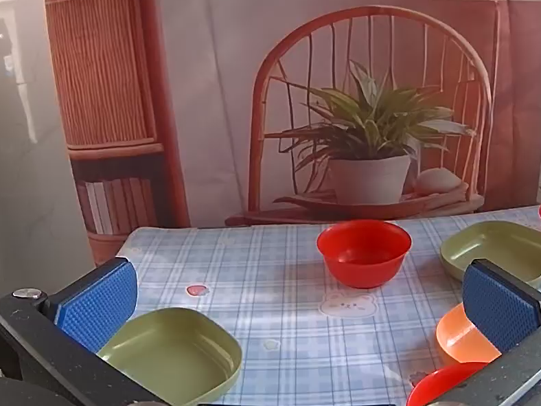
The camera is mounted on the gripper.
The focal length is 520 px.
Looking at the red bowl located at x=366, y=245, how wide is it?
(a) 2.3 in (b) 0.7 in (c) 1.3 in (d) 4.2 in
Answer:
(d) 4.2 in
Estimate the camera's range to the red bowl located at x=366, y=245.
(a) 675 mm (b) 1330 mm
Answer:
(a) 675 mm
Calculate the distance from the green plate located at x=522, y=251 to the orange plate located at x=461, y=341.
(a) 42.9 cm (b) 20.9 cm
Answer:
(b) 20.9 cm
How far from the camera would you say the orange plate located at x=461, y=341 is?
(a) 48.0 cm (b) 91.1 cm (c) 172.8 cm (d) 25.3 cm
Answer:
(a) 48.0 cm
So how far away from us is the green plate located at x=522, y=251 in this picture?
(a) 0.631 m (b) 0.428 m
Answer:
(a) 0.631 m
